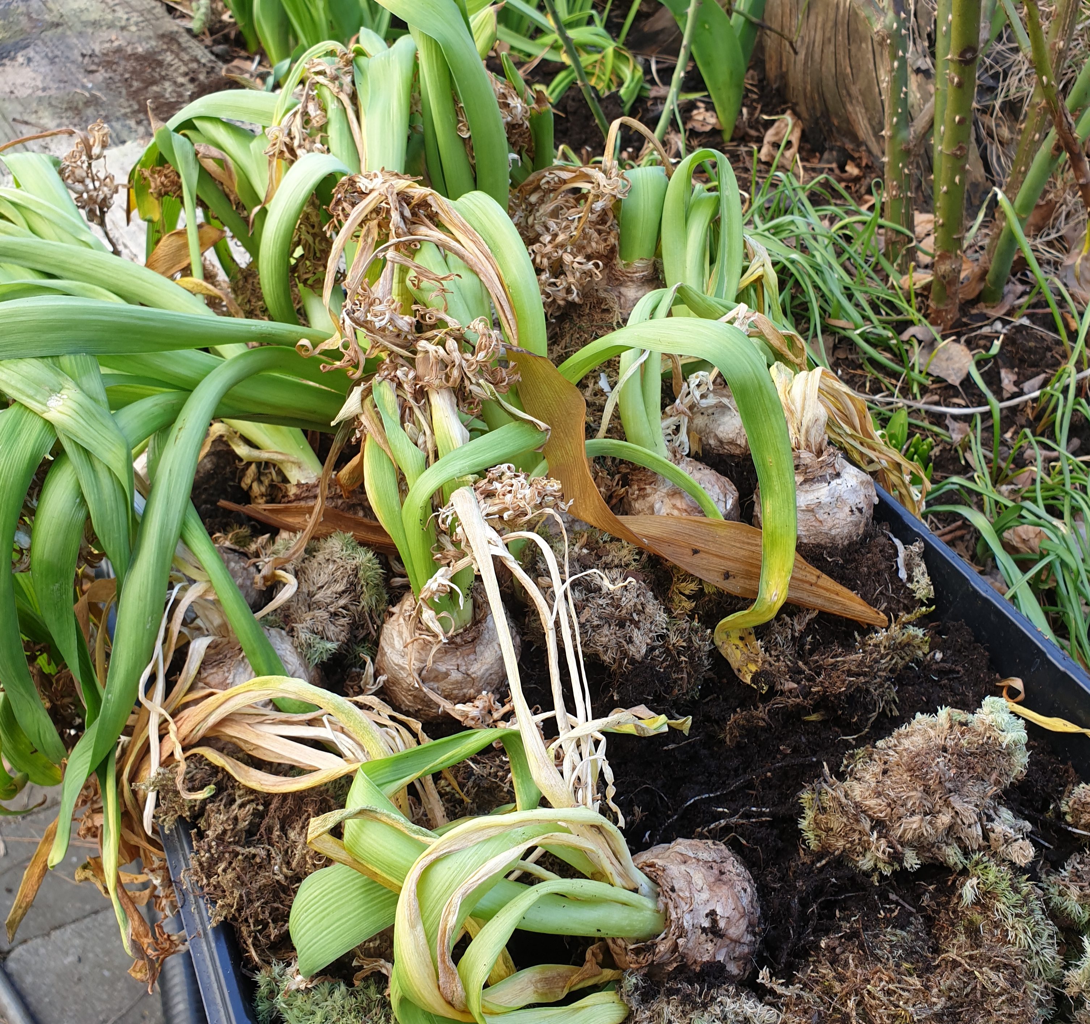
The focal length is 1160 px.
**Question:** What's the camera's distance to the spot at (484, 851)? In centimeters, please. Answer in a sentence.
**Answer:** The camera sees the spot at (484, 851) at a depth of 42.9 centimeters.

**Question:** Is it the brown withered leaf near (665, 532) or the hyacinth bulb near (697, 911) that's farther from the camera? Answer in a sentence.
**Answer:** Ranking the brown withered leaf near (665, 532) and the hyacinth bulb near (697, 911) by depth, the farther comes out as the brown withered leaf.

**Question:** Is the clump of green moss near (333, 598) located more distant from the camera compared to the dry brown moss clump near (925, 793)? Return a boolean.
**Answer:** True

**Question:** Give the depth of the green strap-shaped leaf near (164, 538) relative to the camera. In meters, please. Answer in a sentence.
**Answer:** The green strap-shaped leaf near (164, 538) sits 0.507 meters from the camera.

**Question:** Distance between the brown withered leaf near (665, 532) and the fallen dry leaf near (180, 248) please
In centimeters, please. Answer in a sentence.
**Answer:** The straight-line distance between the brown withered leaf near (665, 532) and the fallen dry leaf near (180, 248) is 35.4 centimeters.

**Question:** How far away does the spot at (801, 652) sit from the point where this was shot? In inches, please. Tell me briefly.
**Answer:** The spot at (801, 652) sits 22.4 inches from the camera.

